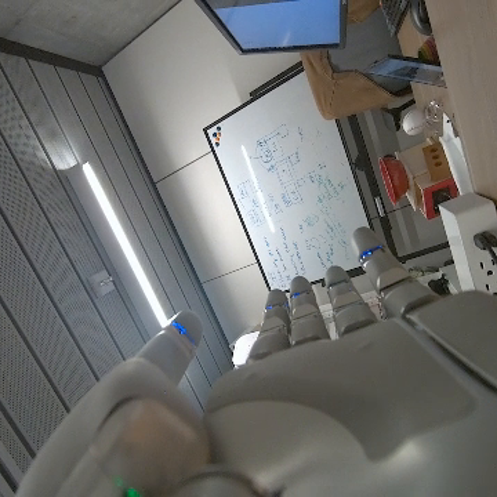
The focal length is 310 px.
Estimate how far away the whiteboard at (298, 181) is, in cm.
193.8
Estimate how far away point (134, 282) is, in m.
1.882
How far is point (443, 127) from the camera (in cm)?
86.8
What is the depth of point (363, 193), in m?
1.895
